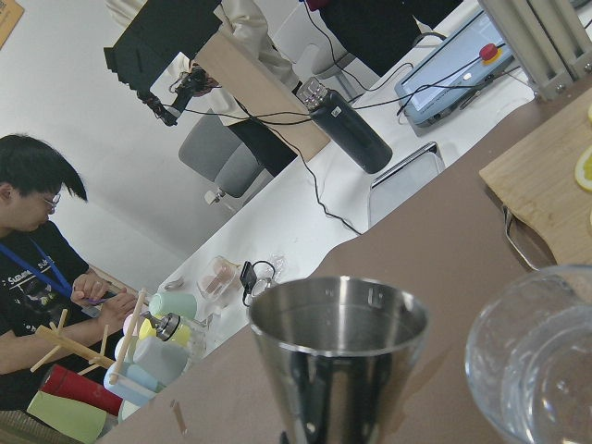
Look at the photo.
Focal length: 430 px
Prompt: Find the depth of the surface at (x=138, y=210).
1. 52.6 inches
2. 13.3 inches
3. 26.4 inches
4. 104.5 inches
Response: 4.

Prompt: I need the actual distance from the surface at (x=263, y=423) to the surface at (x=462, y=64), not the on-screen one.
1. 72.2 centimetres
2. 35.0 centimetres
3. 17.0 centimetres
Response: 1.

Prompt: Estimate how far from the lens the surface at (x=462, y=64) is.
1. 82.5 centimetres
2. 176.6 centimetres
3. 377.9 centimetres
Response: 1.

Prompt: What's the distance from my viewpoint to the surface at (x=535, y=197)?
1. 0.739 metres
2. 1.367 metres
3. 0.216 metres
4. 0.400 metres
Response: 4.

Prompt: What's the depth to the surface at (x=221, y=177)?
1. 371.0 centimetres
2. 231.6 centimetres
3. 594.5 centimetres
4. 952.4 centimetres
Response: 2.

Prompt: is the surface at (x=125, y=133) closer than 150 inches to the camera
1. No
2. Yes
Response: 2.

